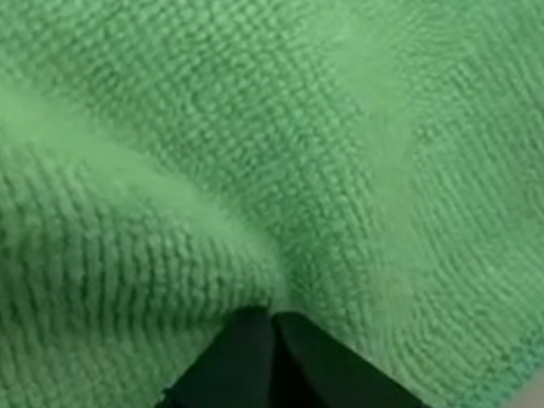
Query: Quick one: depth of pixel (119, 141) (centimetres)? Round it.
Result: 10 cm.
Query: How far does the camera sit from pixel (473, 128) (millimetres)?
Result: 131 mm.
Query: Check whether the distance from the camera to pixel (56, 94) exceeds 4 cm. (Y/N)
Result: Y.
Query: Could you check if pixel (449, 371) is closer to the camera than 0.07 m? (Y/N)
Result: N.
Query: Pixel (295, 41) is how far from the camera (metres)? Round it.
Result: 0.11 m.
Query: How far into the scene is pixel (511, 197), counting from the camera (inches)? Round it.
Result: 5 in.
